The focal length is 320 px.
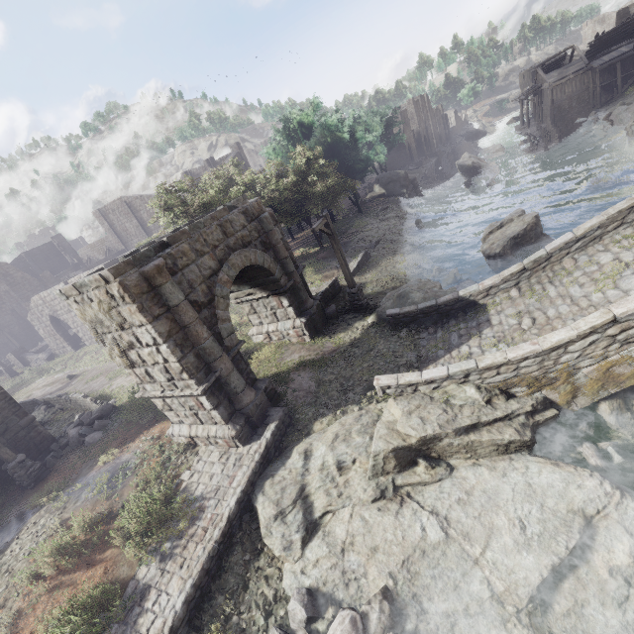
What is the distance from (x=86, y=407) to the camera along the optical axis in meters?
16.7

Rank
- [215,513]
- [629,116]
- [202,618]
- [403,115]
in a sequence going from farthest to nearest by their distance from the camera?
[403,115] > [629,116] > [215,513] > [202,618]

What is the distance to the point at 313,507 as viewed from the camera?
7738 mm

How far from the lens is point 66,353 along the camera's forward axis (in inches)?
1202

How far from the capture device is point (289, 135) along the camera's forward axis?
32.8m

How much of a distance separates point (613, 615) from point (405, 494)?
3.72 metres

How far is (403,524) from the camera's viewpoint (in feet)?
22.4

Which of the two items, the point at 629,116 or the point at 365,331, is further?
the point at 629,116

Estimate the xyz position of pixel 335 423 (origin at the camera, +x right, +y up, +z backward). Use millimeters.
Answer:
(555, -3226, -9602)

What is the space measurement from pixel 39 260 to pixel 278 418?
64055 millimetres

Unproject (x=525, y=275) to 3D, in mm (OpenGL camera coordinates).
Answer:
(6645, 1310, -10102)

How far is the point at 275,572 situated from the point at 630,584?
659 centimetres

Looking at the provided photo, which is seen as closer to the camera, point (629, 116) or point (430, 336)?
point (430, 336)

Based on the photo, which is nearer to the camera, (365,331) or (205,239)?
(205,239)

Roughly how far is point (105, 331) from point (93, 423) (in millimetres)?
8584

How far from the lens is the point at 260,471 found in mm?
8703

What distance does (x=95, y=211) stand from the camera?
4453 centimetres

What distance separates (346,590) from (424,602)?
1.50 meters

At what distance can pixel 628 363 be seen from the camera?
22.5 ft

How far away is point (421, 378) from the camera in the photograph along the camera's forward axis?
8.77 m

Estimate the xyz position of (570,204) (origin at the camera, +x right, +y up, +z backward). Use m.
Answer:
(17.83, 7.92, -22.33)

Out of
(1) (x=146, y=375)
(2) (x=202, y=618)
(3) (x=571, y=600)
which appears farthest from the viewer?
(1) (x=146, y=375)

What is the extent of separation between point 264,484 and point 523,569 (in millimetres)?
5761
